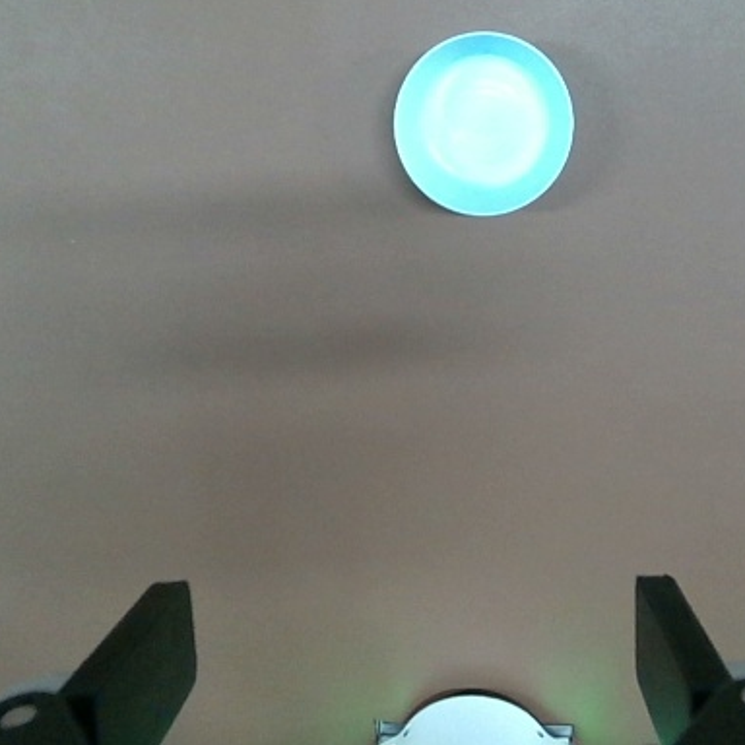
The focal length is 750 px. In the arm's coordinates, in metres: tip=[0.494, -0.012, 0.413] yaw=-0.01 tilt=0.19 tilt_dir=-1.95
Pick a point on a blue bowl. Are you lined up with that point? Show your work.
Blue bowl: pixel (484, 105)
Where the gripper would land: (482, 236)
Offset right in the image: about 0.001 m
Offset up in the image: about 0.094 m
Image right, in the arm's axes = (cos(yaw), sin(yaw)) = (cos(-0.01), sin(-0.01)) = (1.000, -0.010)
Image up, in the arm's axes = (-sin(yaw), cos(yaw)) = (0.010, 1.000)
Move = offset right * image right + offset up * image up = 0.001 * (1.000, -0.010) + 0.094 * (0.010, 1.000) = (0.002, 0.094) m
New position = tip + move = (0.494, -0.012) + (0.002, 0.094) = (0.496, 0.082) m
Distance to move = sqrt(0.002^2 + 0.094^2) = 0.094 m
Lined up (within 0.02 m)? 0.094 >= 0.02, so no
